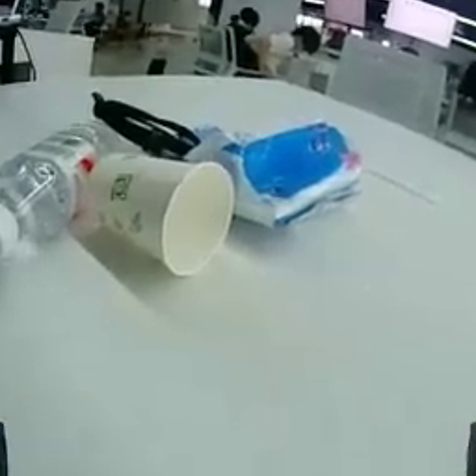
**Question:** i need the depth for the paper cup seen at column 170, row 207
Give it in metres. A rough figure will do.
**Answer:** 0.21 m.

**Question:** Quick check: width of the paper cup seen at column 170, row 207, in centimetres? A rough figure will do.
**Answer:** 6 cm.

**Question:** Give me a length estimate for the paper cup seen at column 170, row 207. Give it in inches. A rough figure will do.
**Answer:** 4 in.

